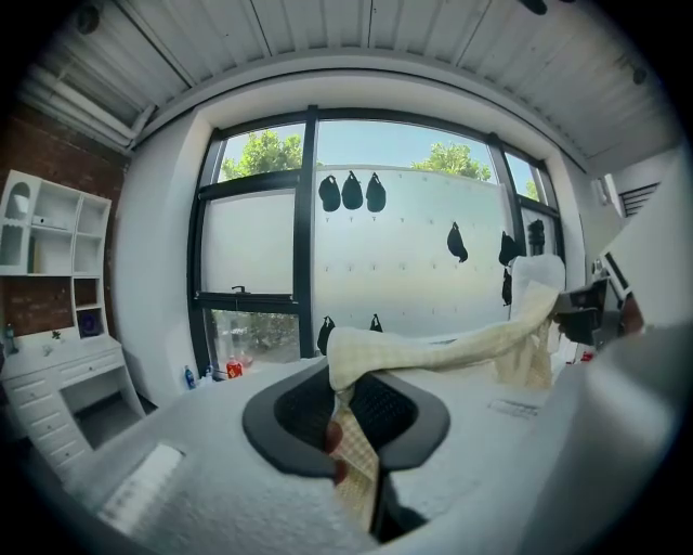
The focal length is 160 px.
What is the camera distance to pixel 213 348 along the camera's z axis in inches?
42.06

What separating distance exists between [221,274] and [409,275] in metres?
1.291

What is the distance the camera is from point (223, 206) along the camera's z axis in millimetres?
1004

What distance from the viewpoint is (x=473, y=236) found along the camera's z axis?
1007 mm

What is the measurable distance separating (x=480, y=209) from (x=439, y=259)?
22.98 inches

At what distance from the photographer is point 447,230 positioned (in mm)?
1010

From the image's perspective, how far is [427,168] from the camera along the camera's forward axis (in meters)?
1.021

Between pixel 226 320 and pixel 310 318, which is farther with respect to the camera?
pixel 226 320

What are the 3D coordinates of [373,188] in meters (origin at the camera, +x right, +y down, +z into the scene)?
(0.200, -0.585, 1.002)

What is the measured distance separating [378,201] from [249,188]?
88.9cm

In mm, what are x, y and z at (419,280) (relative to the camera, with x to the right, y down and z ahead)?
(504, 28, 1017)

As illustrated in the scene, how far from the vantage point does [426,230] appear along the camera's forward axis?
1.014 meters

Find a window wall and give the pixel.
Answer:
(324,250)

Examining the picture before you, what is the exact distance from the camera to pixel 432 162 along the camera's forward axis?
1.021 m

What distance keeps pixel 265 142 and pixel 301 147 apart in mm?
337

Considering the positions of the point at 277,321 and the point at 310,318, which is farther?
the point at 277,321

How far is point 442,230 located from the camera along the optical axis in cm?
101.1
